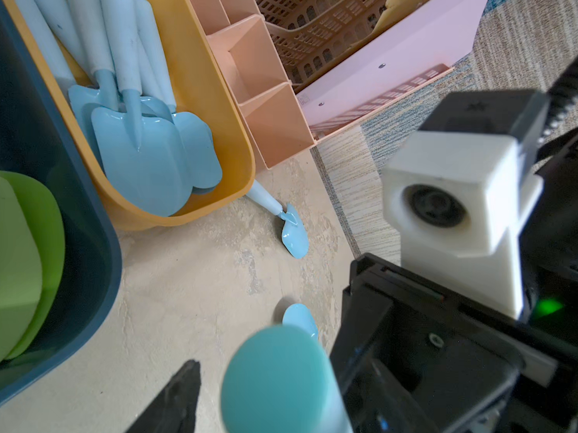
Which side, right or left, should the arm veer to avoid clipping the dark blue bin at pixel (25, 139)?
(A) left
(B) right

(B)

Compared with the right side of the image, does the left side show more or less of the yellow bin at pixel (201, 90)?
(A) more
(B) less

(A)

